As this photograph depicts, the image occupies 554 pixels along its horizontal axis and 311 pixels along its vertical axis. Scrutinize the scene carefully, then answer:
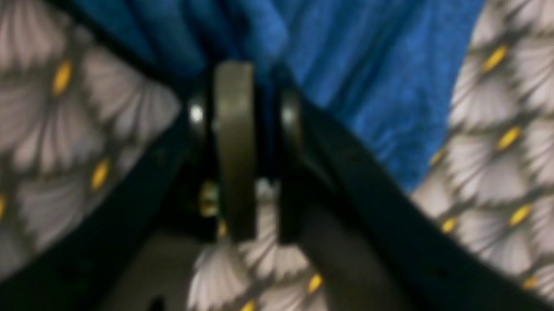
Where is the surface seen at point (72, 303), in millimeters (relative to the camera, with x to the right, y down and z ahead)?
(-25, 18, 52)

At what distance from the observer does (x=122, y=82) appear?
0.363ft

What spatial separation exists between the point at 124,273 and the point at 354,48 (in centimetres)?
8.7

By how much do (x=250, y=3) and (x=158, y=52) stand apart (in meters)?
0.026

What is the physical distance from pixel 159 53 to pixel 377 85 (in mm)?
61

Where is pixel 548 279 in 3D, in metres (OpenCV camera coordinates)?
(0.105, 0.048, 0.173)

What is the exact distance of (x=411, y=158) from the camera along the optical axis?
12.8cm

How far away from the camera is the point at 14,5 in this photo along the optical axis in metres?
0.100

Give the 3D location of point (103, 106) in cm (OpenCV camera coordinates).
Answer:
(-4.6, -1.3, 11.1)

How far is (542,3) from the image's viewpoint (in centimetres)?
14.5

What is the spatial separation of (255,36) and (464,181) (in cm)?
9.4

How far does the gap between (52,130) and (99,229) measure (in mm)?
56

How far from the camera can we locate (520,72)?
14.9 centimetres

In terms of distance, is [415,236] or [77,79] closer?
[415,236]

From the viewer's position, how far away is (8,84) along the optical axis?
10.3cm

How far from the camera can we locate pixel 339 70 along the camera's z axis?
0.119 meters

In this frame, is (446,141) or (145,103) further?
(446,141)

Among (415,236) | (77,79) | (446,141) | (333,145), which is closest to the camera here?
(415,236)

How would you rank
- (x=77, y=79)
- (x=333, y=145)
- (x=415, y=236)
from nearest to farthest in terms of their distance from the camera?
(x=415, y=236) → (x=333, y=145) → (x=77, y=79)

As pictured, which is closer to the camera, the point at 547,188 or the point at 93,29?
the point at 93,29

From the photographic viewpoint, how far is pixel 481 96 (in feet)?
0.484

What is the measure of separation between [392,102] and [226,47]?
0.163ft

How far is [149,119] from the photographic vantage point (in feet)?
0.378
